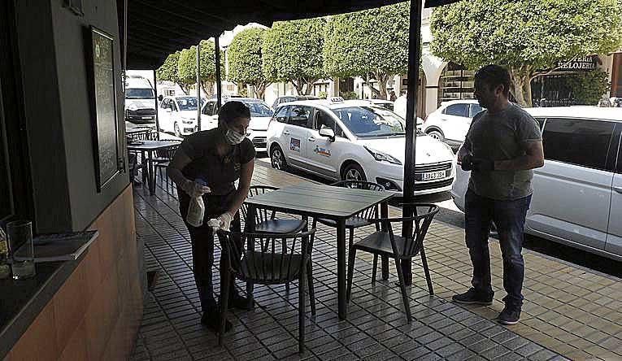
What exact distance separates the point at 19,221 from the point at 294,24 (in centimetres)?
2309

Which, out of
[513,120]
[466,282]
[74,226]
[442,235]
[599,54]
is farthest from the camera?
[599,54]

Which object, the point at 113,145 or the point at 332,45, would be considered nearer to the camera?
the point at 113,145

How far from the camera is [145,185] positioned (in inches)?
357

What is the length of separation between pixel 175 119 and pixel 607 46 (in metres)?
14.8

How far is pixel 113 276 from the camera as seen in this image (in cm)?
290

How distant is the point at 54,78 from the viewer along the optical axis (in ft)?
6.84

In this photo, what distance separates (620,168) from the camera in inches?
185

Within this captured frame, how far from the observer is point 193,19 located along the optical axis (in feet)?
20.0

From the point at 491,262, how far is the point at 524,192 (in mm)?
1622

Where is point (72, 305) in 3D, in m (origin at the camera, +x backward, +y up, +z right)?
(-2.08, -0.51, -0.98)

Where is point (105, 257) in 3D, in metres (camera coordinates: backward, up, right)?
(-2.71, -0.41, -1.11)

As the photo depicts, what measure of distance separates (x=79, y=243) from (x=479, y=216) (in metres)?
2.91

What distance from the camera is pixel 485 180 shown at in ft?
12.3

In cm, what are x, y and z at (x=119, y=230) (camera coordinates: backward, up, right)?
(-312, -31, -119)

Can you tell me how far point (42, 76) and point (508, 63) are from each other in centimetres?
1640

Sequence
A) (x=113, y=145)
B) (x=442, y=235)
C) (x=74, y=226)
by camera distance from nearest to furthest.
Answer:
(x=74, y=226), (x=113, y=145), (x=442, y=235)

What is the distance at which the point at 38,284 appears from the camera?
1.75m

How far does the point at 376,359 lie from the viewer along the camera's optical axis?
329 centimetres

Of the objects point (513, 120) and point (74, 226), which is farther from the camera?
point (513, 120)

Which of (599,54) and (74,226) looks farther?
(599,54)

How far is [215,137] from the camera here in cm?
354

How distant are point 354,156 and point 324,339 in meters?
5.04
